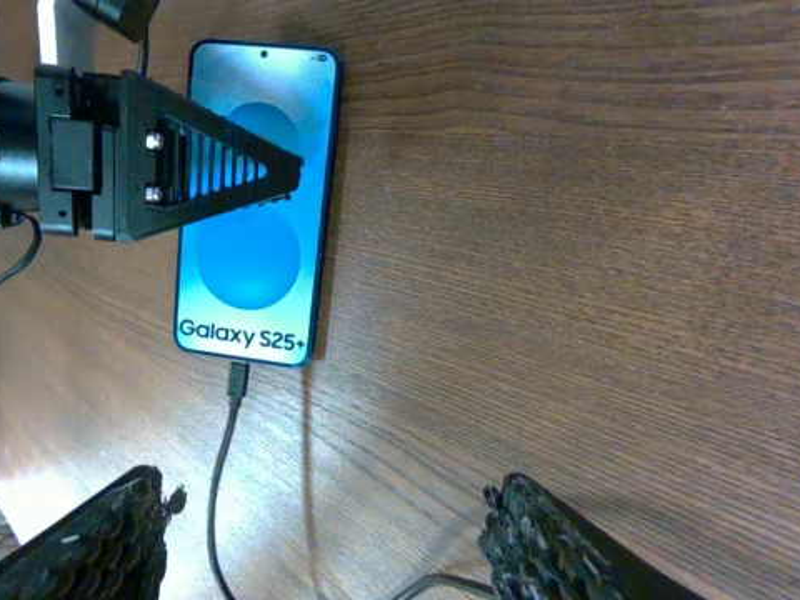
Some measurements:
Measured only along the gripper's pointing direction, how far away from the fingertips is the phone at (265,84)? About 0.216 meters
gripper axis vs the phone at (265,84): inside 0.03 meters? No
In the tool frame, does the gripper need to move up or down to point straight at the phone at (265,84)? Up
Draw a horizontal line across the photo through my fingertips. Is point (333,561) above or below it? Below
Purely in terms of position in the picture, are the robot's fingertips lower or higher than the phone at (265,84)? Lower
